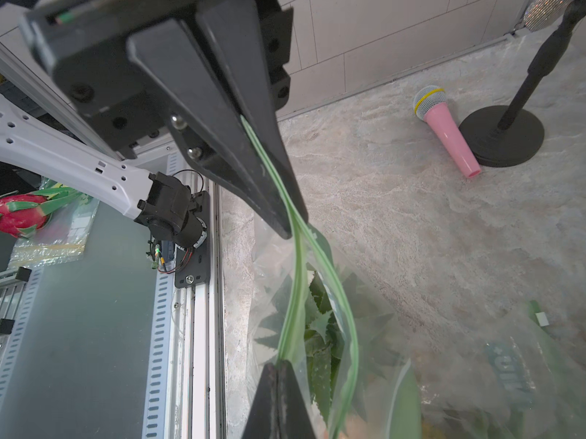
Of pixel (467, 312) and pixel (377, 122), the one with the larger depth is pixel (377, 122).
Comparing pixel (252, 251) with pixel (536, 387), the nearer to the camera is pixel (536, 387).
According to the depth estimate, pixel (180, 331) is 42.3cm from the camera.
